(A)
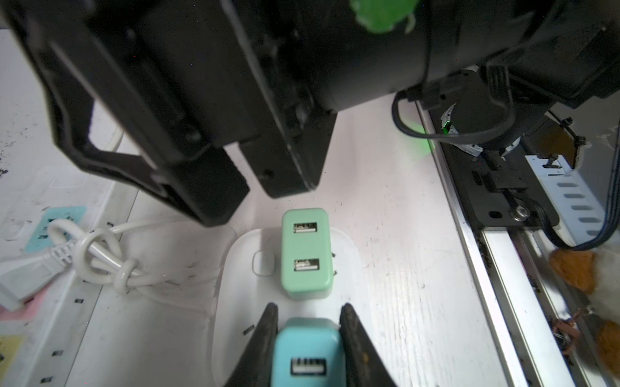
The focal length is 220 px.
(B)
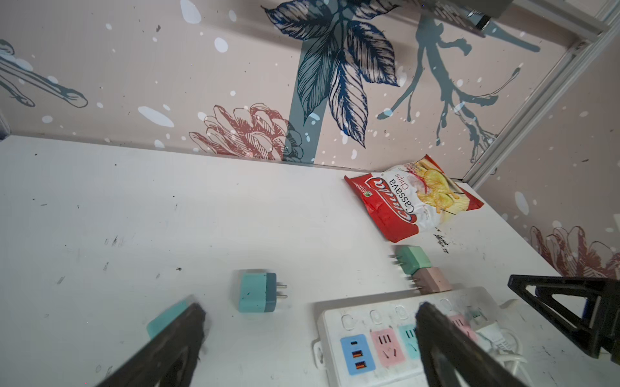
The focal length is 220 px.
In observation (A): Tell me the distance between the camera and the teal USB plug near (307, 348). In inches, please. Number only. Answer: 3.2
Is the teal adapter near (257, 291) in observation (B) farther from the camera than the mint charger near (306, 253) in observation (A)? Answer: yes
